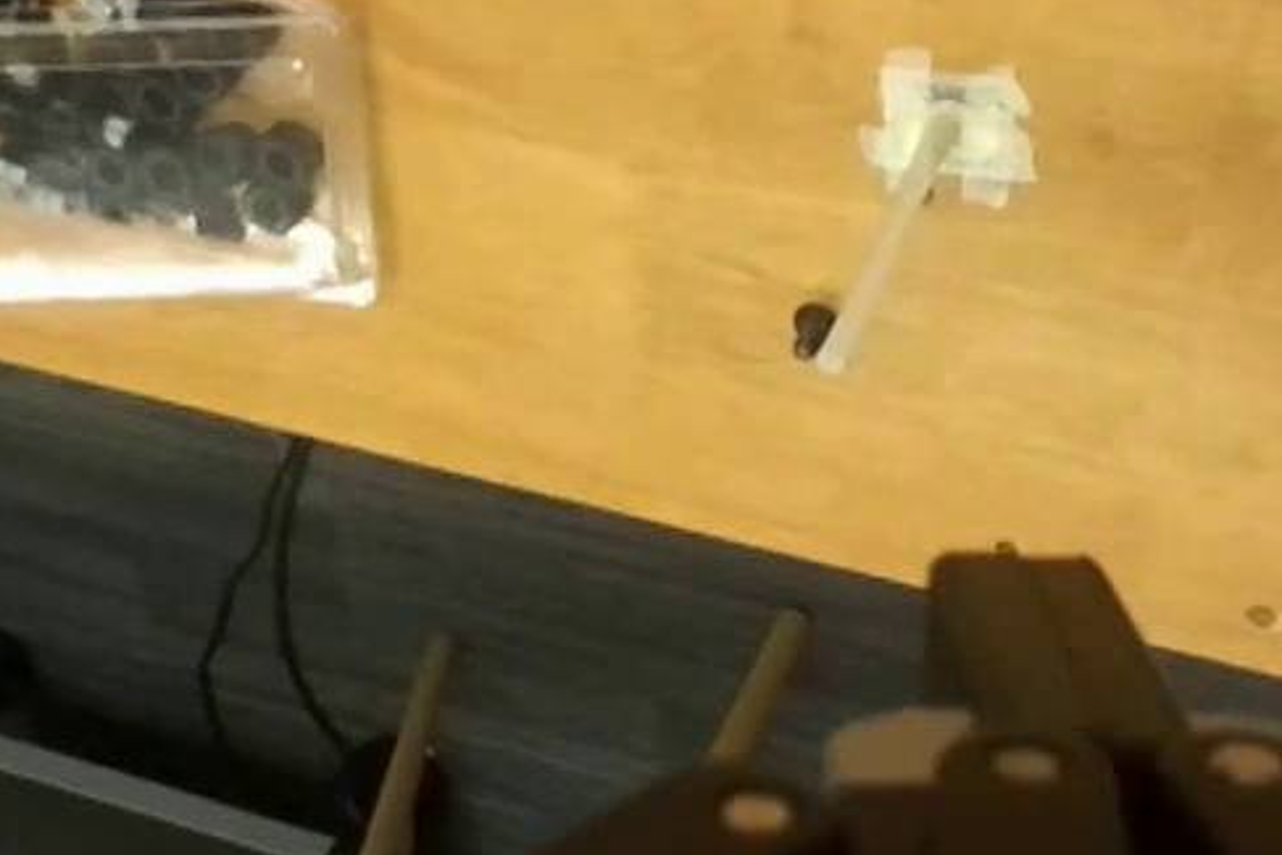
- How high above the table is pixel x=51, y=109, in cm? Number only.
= 1.5
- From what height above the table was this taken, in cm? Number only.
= 46.5
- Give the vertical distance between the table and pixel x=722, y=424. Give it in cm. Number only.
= 0.0
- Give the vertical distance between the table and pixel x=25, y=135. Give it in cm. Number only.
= 1.7
